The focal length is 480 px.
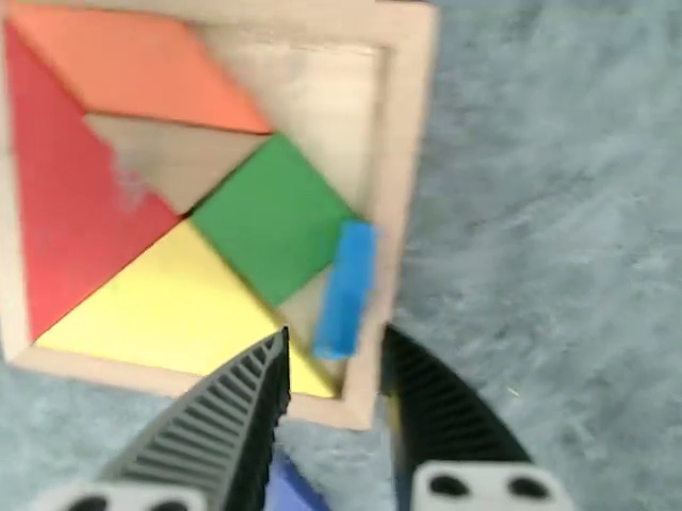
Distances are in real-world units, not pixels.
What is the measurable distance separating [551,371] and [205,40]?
0.14 metres

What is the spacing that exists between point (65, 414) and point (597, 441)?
19.3cm

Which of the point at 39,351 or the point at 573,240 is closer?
the point at 573,240

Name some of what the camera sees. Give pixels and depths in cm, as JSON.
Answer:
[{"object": "yellow triangle", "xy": [169, 308], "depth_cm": 15.2}, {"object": "green square", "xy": [271, 219], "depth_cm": 13.8}, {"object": "orange parallelogram", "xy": [128, 64], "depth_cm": 12.7}, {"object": "red triangle", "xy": [59, 202], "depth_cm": 14.6}]

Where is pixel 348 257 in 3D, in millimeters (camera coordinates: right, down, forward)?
(5, -1, 134)

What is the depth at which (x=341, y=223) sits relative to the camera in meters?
0.14

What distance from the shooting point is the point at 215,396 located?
0.10 meters

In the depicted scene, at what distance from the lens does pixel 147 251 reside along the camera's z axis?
0.478 ft

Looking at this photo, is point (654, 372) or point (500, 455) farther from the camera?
point (654, 372)

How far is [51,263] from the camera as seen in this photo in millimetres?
155

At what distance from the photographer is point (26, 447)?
0.663 ft

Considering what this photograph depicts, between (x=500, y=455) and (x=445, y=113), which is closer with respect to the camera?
(x=500, y=455)

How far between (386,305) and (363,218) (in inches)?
1.12

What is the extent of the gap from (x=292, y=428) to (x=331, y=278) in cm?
6.6

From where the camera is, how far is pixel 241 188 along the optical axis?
0.443 ft

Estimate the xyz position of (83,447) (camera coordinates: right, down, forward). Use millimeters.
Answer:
(-101, 76, 196)

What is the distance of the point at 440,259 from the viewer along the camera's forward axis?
0.460 feet

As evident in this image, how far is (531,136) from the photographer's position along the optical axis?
12.4cm
